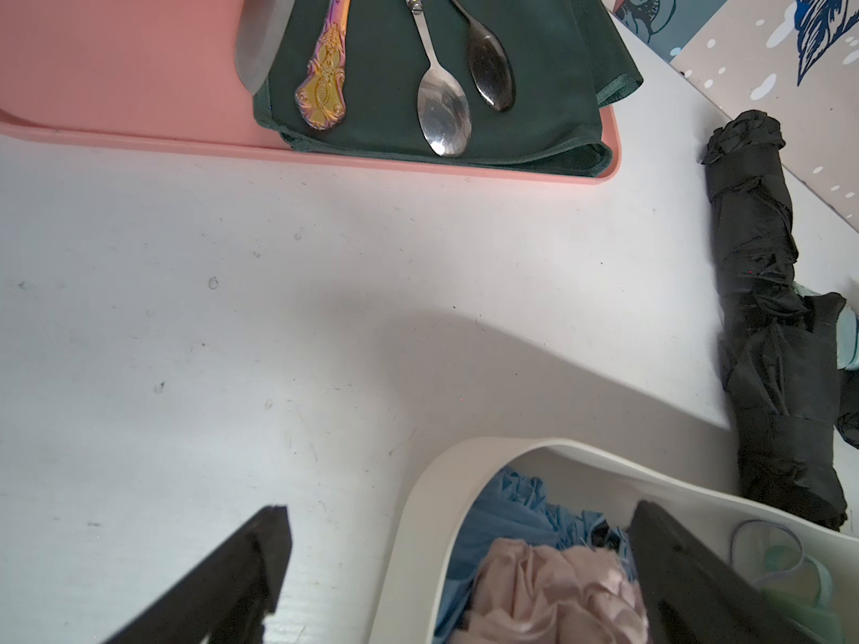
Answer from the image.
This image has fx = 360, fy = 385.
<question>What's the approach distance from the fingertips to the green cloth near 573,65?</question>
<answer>26.5 centimeters.</answer>
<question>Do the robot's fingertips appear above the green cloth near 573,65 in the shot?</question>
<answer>No.</answer>
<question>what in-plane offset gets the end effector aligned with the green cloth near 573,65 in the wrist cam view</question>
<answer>Right 8.6 centimeters and up 12.3 centimeters.</answer>
